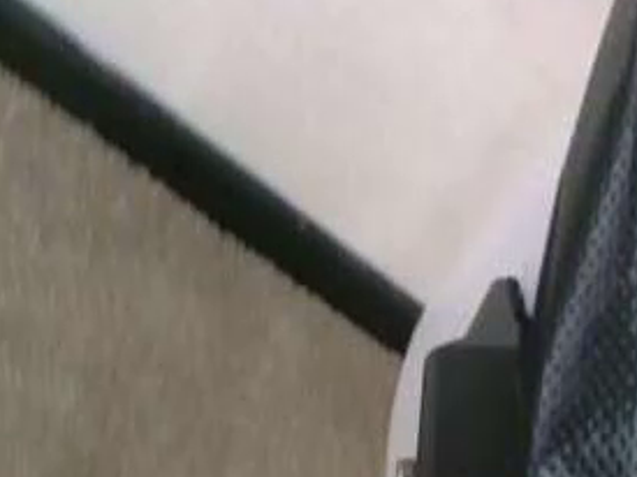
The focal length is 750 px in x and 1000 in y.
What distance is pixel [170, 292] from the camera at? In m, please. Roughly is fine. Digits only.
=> 0.57
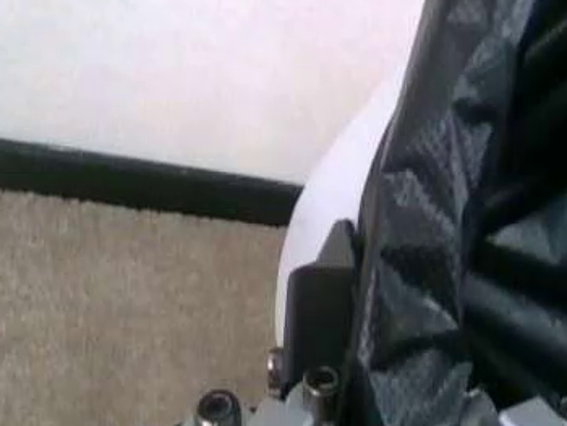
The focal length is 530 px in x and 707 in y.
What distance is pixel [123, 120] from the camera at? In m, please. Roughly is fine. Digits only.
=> 0.53
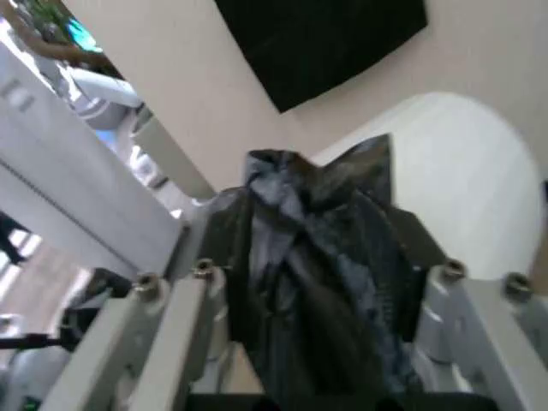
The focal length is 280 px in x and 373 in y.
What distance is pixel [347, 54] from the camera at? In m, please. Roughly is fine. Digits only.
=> 0.49
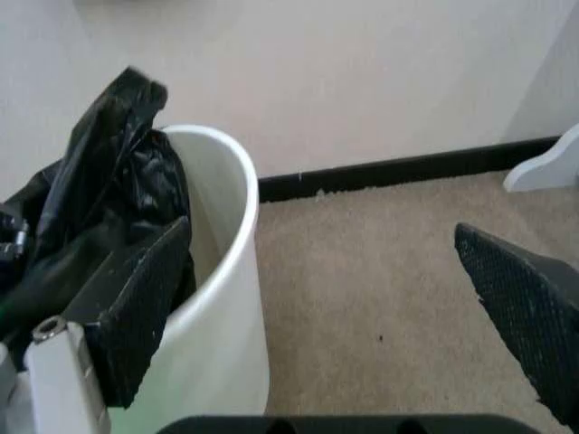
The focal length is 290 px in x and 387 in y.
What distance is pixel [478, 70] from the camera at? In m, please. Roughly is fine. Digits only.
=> 0.60
